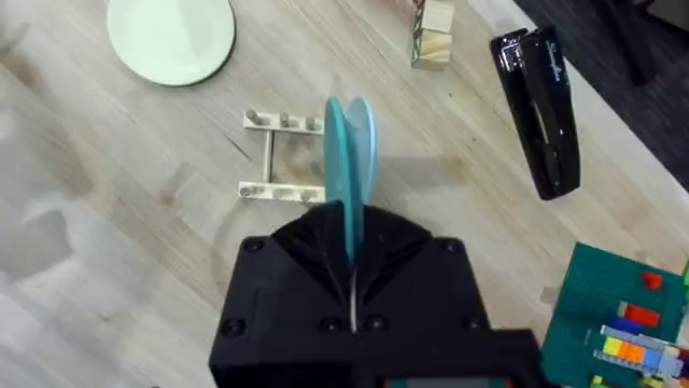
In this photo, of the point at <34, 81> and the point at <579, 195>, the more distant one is the point at <579, 195>.
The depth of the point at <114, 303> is 15.1 in.
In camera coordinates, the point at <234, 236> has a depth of 15.6 in.
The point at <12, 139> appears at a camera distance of 14.4 in.
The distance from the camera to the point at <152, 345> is 15.4 in.
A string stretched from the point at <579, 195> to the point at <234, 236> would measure 15.0 in.
